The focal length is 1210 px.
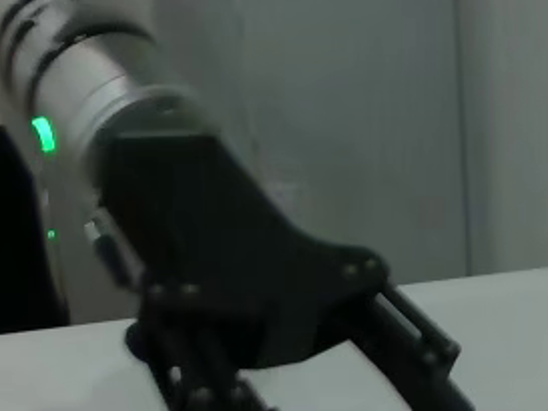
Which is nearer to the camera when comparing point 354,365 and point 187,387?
point 187,387

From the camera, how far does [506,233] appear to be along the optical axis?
174.9 centimetres

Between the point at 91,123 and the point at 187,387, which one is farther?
the point at 91,123

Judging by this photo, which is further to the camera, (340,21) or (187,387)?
(340,21)

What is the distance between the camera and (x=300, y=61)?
6.116ft

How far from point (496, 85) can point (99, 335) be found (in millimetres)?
1097

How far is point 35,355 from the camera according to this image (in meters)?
0.707

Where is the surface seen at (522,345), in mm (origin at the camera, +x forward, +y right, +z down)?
(675, 140, 79)

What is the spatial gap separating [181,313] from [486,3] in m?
1.419

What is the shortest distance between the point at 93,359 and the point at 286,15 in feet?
3.983

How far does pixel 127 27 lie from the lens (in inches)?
17.23

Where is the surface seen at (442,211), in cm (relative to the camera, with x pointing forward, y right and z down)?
(193.7, 27.0, 0.9)

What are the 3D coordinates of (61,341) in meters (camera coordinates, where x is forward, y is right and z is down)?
(0.724, -0.125, 0.081)

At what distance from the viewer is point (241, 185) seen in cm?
40.4

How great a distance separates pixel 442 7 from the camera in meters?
1.836

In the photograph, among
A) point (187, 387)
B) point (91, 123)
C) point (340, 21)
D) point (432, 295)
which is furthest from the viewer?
point (340, 21)

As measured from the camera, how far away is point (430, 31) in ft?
6.060

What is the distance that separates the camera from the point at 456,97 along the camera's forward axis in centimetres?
187.9

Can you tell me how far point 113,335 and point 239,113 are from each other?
3.887ft

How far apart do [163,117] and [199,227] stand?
0.050 metres

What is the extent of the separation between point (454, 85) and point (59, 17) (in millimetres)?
1485

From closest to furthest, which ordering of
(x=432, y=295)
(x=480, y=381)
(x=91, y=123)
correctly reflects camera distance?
1. (x=91, y=123)
2. (x=480, y=381)
3. (x=432, y=295)

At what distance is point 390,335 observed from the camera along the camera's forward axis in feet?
1.285
